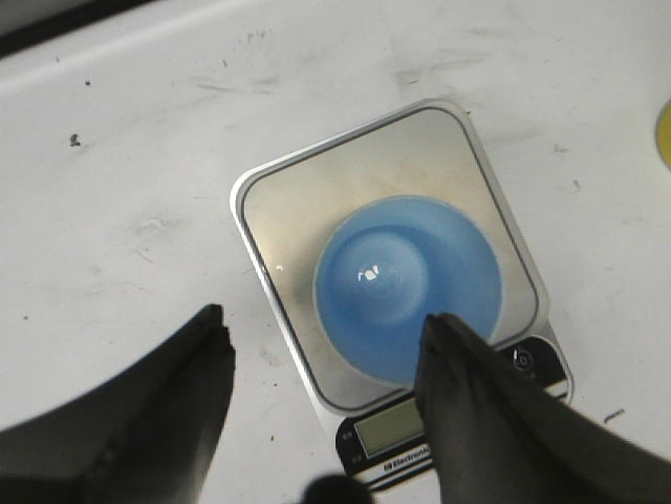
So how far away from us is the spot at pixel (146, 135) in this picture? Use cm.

32 centimetres.

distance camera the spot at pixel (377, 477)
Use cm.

I'd estimate 29 centimetres.

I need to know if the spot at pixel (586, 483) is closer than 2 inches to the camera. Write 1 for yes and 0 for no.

0

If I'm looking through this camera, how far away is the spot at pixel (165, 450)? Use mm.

About 82 millimetres from the camera.

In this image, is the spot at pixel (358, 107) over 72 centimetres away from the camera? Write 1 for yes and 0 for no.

0

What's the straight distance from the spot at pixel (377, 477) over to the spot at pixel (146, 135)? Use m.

Straight line: 0.24 metres.

